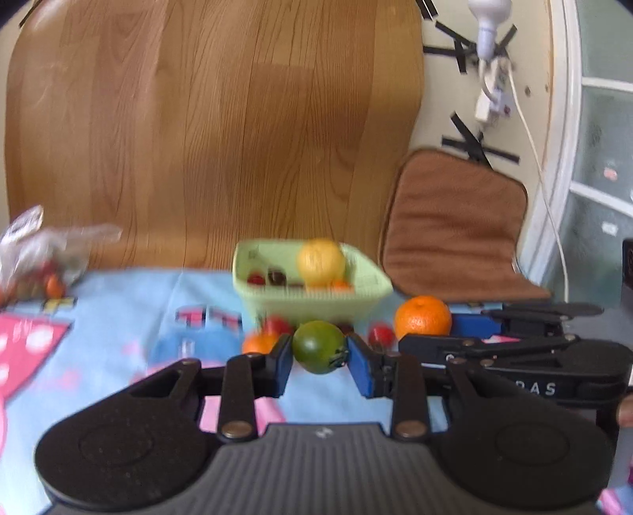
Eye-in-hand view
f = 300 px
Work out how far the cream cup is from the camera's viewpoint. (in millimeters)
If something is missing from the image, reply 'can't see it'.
can't see it

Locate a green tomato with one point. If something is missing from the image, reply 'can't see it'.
[319, 347]

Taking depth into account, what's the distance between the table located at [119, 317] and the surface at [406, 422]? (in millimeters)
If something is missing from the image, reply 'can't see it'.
about 329 millimeters

